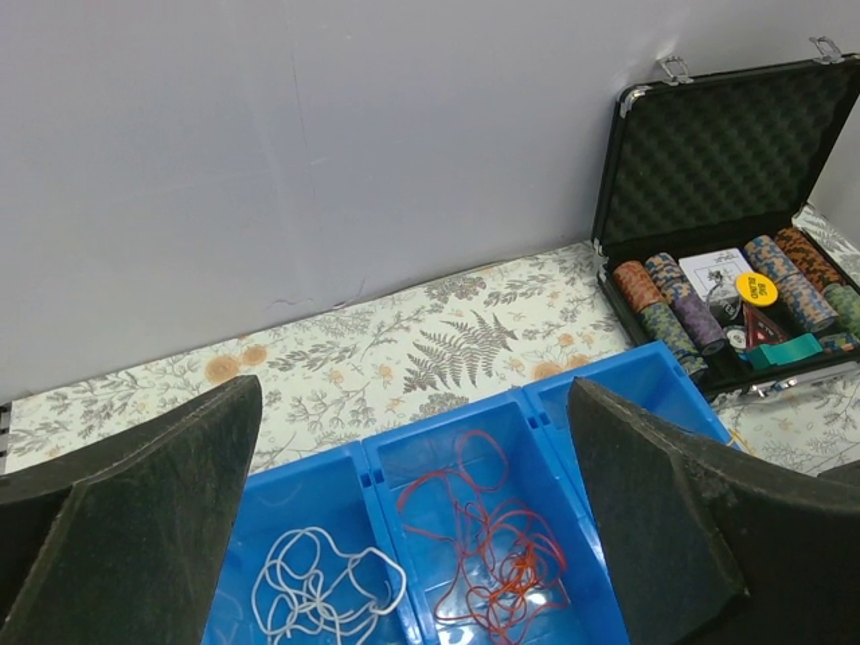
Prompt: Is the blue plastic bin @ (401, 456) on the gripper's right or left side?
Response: left

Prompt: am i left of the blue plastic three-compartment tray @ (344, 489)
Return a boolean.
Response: False

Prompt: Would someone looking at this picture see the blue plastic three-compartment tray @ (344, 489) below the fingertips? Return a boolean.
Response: True

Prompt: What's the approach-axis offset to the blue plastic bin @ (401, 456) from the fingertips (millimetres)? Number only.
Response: 133

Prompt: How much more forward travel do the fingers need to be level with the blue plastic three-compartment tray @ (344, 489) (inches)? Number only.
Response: 4.4

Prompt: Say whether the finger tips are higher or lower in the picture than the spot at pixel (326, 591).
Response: Higher

